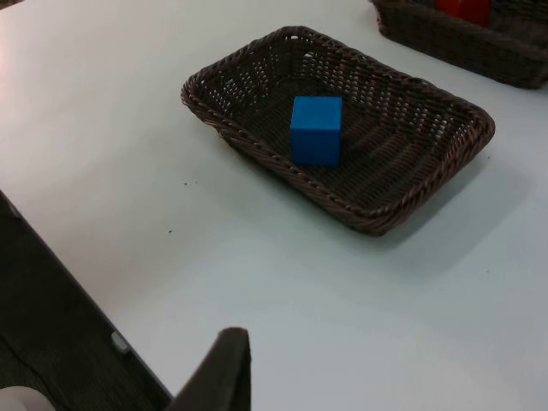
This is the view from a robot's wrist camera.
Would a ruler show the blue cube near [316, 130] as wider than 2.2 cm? yes
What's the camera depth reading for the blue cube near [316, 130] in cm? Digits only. 51.2
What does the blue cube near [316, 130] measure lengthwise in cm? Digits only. 7.1
